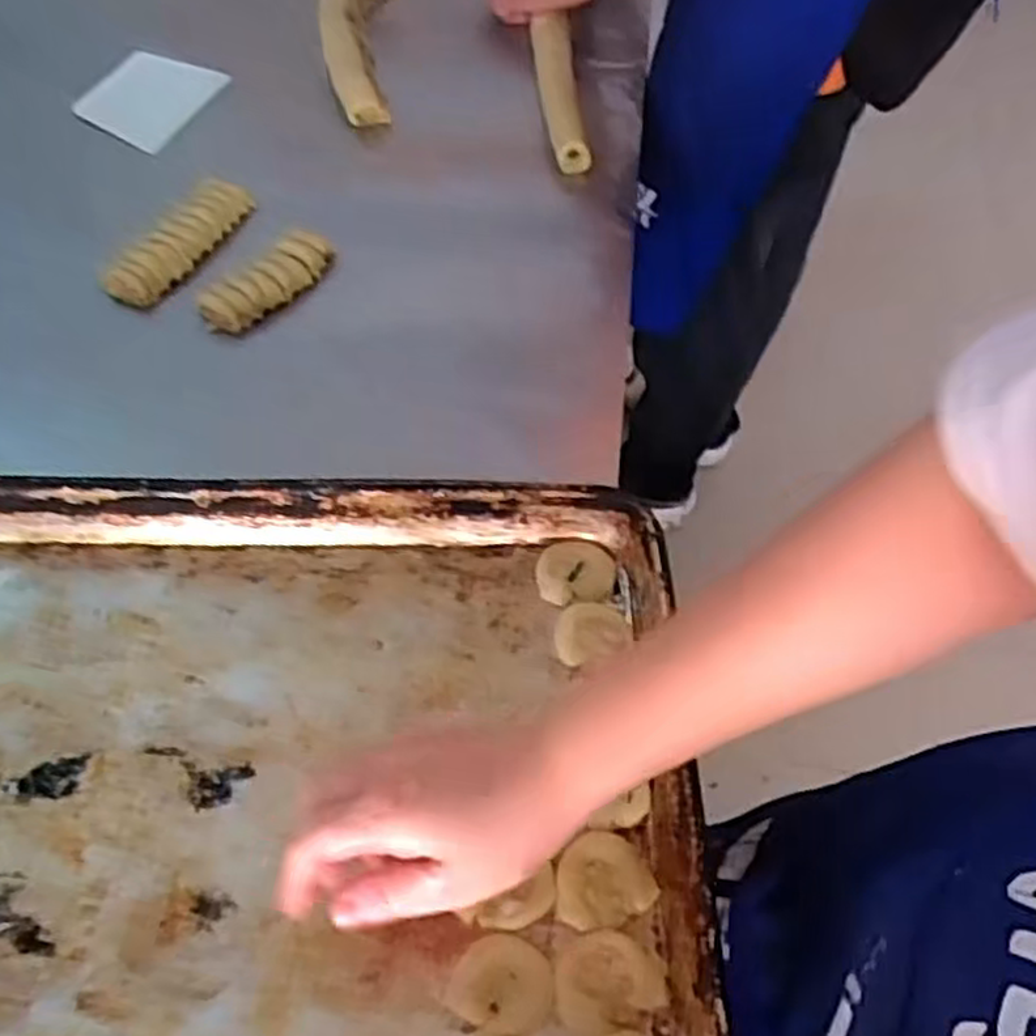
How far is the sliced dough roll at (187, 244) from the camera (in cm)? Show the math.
Edge pixels: (114, 301), (243, 188)
Actual size ≈ 14.2 cm
Size in the image = √((243 - 114)² + (301 - 188)²) = 171 px
Focal length ≈ 930 px
Depth = focal length · actual size / size in the image = 930 · 14.2 / 171 = 77.2 cm
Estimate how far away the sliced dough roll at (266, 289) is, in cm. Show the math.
Edge pixels: (206, 325), (329, 242)
Actual size ≈ 11.9 cm
Size in the image = √((329 - 206)² + (325 - 242)²) = 148 px
Depth = focal length · actual size / size in the image = 930 · 11.9 / 148 = 74.8 cm
